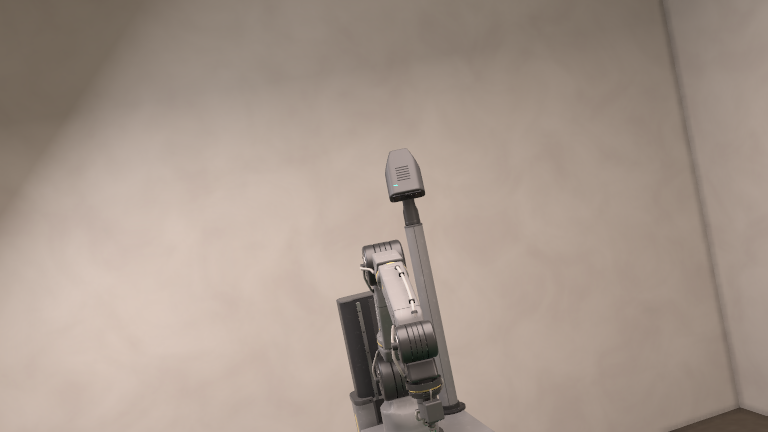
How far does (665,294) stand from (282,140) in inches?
88.05

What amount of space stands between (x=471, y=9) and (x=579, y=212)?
120.3 centimetres

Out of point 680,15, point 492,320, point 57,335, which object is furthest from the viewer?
point 680,15

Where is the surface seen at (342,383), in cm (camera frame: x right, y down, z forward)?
(-19.8, 80.0, 305.7)

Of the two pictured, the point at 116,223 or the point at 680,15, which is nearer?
the point at 116,223

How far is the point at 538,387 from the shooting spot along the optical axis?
3317mm

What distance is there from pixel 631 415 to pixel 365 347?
2250 mm

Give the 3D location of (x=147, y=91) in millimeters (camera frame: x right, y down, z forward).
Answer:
(-1060, -558, 2870)

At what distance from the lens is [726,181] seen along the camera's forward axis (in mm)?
3398

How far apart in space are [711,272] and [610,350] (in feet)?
2.527

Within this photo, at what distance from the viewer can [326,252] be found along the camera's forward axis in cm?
305.5

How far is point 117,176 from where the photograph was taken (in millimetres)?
2828

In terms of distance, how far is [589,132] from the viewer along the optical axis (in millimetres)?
3435

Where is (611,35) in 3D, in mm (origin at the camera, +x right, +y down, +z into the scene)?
(1239, -983, 3487)

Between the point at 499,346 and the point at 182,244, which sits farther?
the point at 499,346

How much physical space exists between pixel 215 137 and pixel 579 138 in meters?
1.881

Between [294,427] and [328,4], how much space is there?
2.018 meters

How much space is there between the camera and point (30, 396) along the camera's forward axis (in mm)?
2716

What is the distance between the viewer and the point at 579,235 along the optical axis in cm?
340.3

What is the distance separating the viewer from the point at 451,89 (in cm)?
324.1

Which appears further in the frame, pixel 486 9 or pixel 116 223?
pixel 486 9

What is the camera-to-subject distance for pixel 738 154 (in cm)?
328.7

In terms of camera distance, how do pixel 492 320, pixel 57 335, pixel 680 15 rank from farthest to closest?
pixel 680 15, pixel 492 320, pixel 57 335
